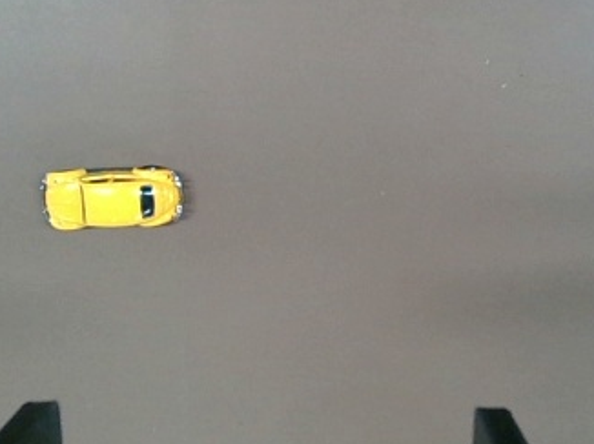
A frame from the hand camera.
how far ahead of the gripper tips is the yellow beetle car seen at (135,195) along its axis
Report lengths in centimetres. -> 37.7 centimetres
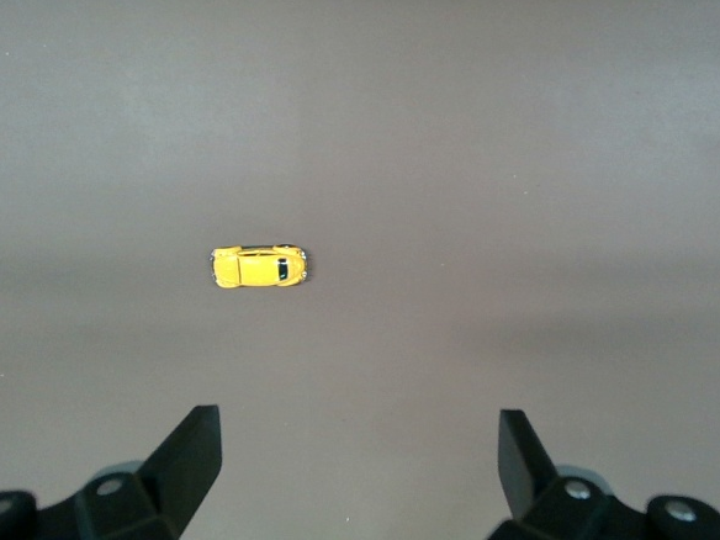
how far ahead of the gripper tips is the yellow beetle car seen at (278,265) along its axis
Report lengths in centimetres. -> 37.5 centimetres
